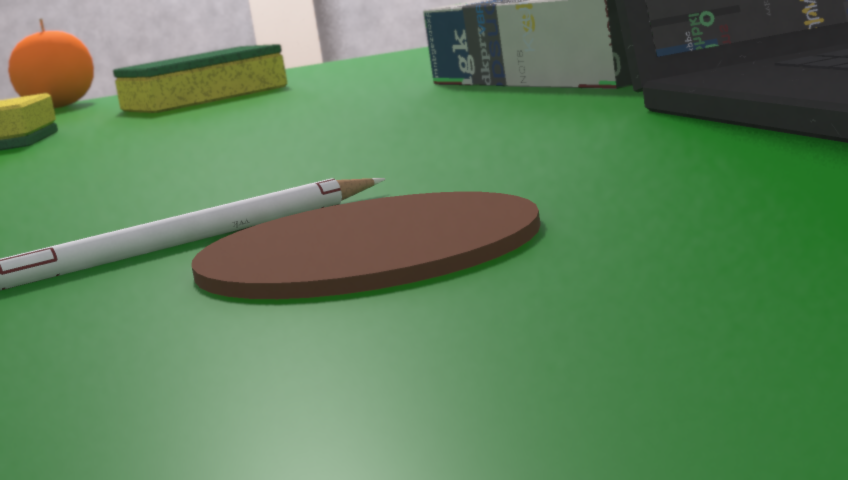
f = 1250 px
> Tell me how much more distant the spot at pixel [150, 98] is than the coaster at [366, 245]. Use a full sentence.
The spot at pixel [150, 98] is more remote from the camera than the coaster at [366, 245] by 48.7 cm.
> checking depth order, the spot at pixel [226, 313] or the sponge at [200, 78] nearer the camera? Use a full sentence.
Of the two, the spot at pixel [226, 313] and the sponge at [200, 78], the one nearest the camera is the spot at pixel [226, 313].
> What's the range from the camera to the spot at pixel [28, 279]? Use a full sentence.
The range from the camera to the spot at pixel [28, 279] is 35.2 cm.
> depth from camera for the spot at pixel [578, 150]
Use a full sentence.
The spot at pixel [578, 150] appears at a camera distance of 43.5 cm.
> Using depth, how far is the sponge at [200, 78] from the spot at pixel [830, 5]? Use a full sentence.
The 3D distance between the sponge at [200, 78] and the spot at pixel [830, 5] comes to 43.7 cm.
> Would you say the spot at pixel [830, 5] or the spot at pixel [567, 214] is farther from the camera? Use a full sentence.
Looking at the spot at pixel [830, 5] and the spot at pixel [567, 214], the one further back is the spot at pixel [830, 5].
